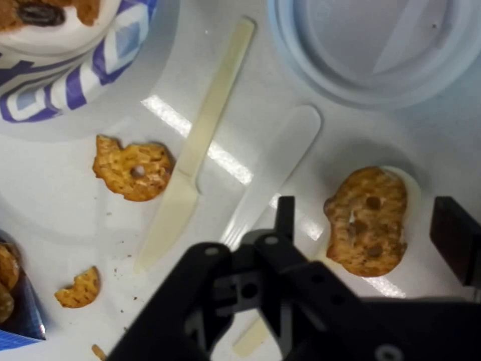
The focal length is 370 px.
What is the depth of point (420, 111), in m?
0.175
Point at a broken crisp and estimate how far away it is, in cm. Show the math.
Location: (128, 186)
Edge pixels: (93, 164), (170, 175)
Size in pixels = sqrt((170 - 93)**2 + (175 - 164)**2) = 78 px
True size ~ 4.1 cm
Distance from the camera = focal length * true size / size in pixels = 370 * 4.1 / 78 = 19.4 cm
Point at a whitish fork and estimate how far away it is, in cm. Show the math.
Location: (271, 176)
Edge pixels: (255, 167), (283, 184)
Size in pixels = sqrt((283 - 255)**2 + (184 - 167)**2) = 33 px
True size ~ 1.7 cm
Distance from the camera = focal length * true size / size in pixels = 370 * 1.7 / 33 = 19.1 cm
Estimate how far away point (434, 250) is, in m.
0.195
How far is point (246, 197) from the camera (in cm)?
19.3
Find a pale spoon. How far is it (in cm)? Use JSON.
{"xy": [413, 190], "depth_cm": 17.8}
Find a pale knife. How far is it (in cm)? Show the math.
Location: (198, 146)
Edge pixels: (151, 265), (253, 23)
Size in pixels = sqrt((253 - 151)**2 + (265 - 23)**2) = 263 px
True size ~ 14.1 cm
Distance from the camera = focal length * true size / size in pixels = 370 * 14.1 / 263 = 19.8 cm
